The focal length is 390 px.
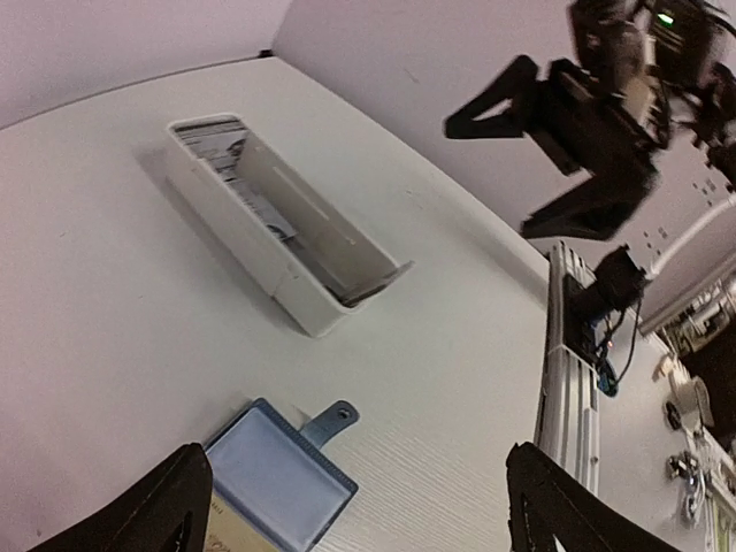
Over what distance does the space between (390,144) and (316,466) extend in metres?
0.573

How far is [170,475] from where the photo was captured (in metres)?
0.075

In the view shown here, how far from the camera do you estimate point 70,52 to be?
0.350 meters

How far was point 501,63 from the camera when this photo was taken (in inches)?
24.01

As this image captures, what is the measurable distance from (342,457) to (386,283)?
0.498 feet

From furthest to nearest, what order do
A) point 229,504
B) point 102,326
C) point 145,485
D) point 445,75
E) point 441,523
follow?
1. point 445,75
2. point 441,523
3. point 102,326
4. point 229,504
5. point 145,485

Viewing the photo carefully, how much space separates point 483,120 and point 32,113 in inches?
20.41

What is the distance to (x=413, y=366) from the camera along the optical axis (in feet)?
1.268

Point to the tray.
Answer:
(236, 230)

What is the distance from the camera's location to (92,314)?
26.0cm

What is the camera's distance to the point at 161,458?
0.739ft

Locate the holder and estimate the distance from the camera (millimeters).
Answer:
(280,477), 245 millimeters

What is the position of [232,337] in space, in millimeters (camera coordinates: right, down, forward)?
(-103, 57, 313)

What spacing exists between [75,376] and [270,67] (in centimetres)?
66.7

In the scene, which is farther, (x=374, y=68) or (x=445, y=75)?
(x=374, y=68)

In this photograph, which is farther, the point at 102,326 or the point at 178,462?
the point at 102,326

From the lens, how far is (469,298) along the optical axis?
1.665 ft

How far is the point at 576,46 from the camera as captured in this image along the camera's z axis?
0.177m

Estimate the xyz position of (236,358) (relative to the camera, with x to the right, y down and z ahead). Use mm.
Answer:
(-98, 72, 303)
